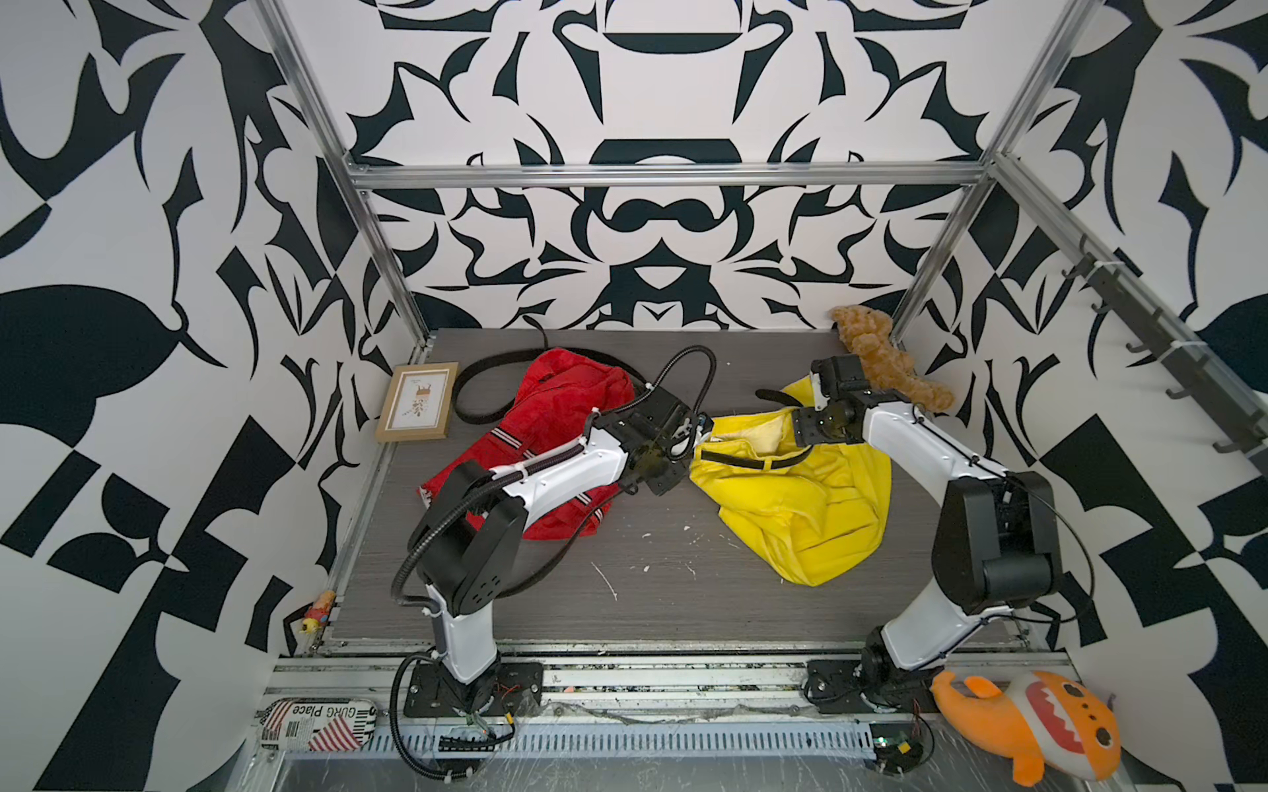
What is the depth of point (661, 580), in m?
0.862
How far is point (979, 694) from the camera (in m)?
0.730
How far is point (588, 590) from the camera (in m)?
0.852
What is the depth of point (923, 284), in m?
1.129
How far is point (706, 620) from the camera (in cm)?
82.2
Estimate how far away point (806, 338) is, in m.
1.263
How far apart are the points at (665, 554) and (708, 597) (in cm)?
10.0
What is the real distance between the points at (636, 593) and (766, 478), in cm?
29.8
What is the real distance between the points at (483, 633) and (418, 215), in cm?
80.7
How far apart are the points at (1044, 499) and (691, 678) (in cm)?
54.3
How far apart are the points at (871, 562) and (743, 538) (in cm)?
22.6
